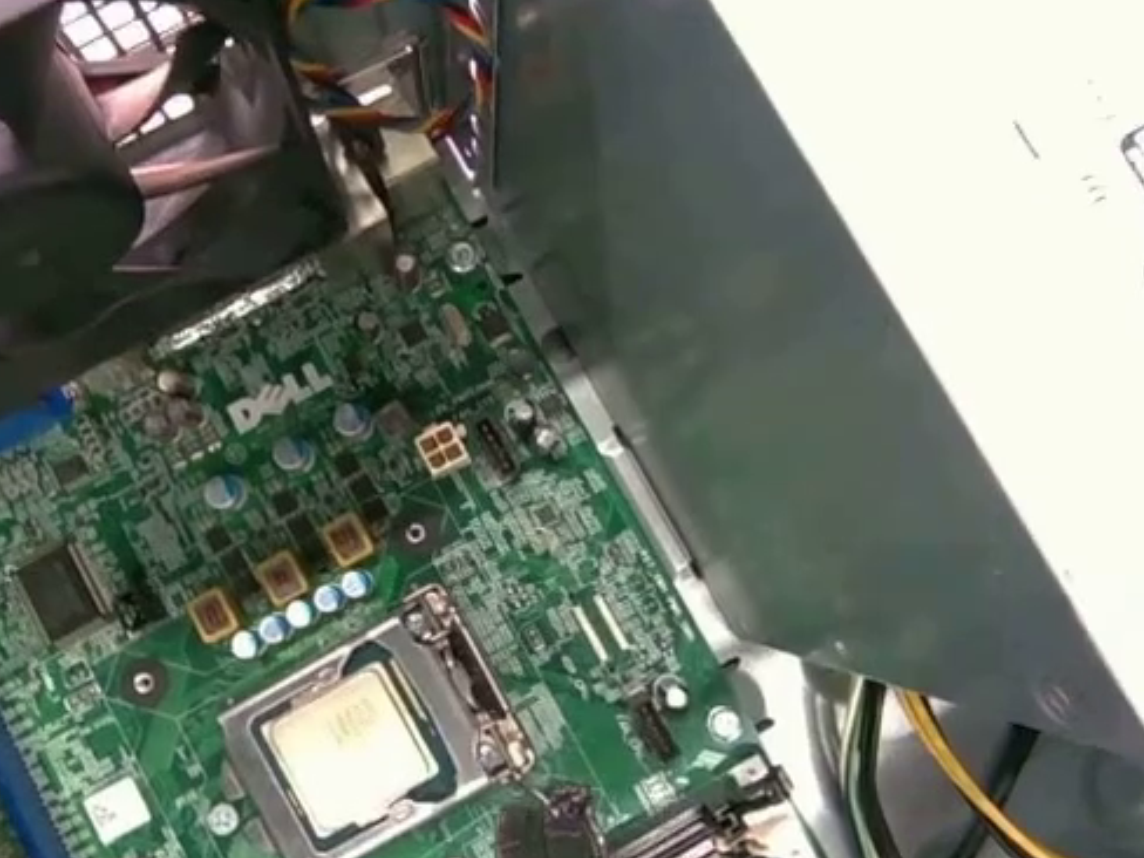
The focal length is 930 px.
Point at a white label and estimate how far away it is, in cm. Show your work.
Pixel: (277, 397)
Edges: (234, 419), (323, 373)
Size in the image = √((323 - 234)² + (419 - 373)²) = 100 px
Real size ≈ 2.5 cm
Distance = focal length × real size / size in the image = 930 × 2.5 / 100 = 23.2 cm
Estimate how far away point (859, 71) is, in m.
0.09
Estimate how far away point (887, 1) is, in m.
0.09
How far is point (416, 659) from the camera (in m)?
0.22
